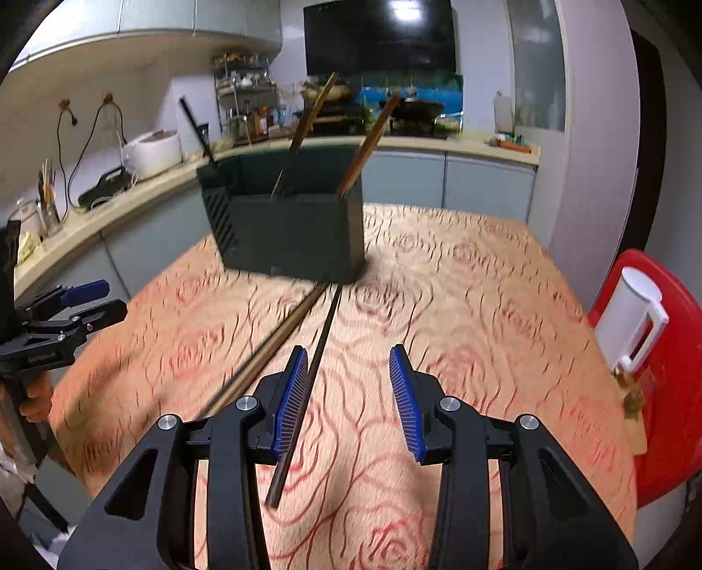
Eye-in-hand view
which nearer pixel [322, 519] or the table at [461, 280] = pixel [322, 519]
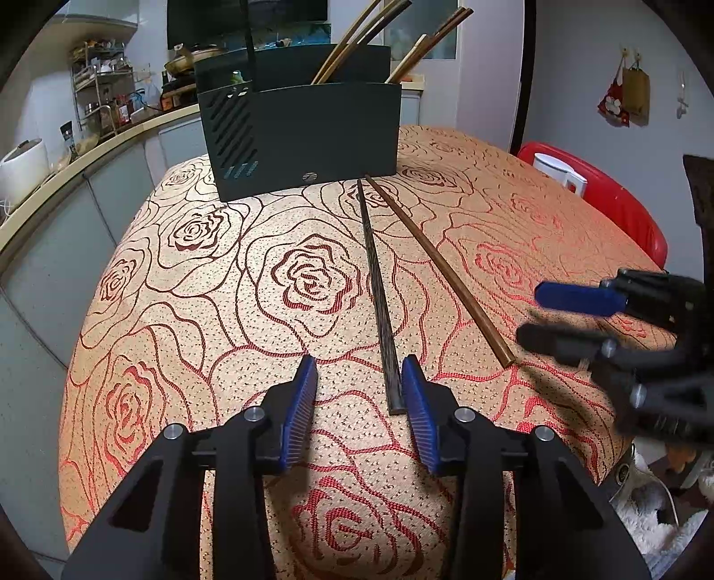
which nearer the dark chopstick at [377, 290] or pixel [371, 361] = pixel [371, 361]
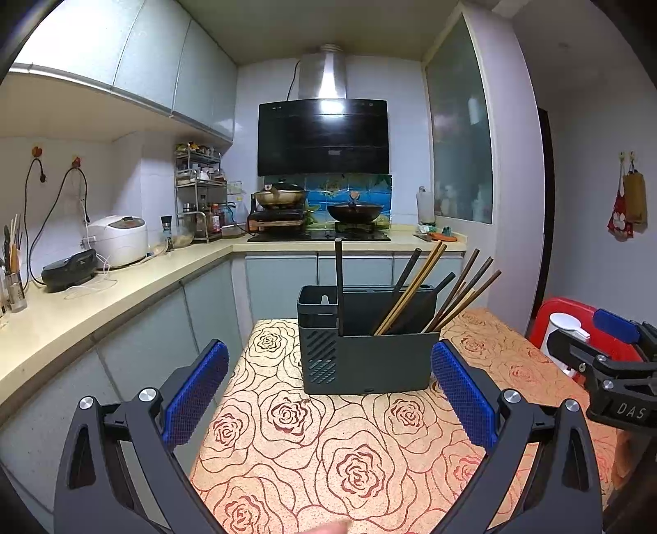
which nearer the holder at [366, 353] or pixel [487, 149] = the holder at [366, 353]
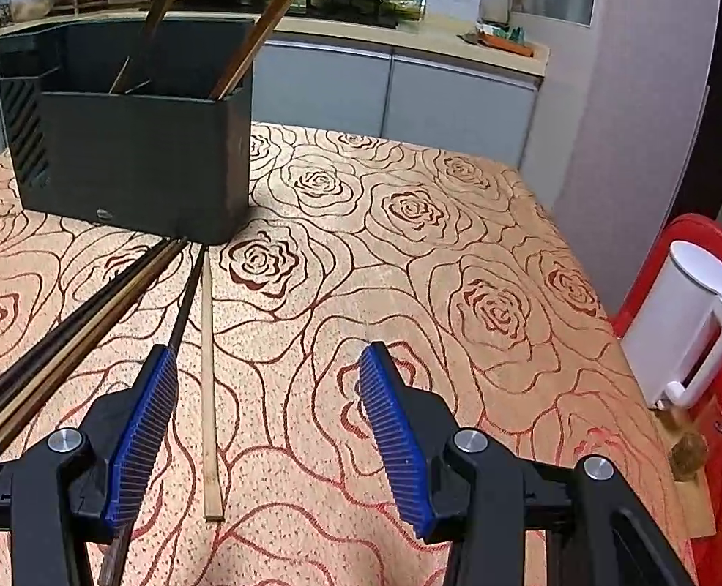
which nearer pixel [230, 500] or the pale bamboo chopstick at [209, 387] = pixel [230, 500]
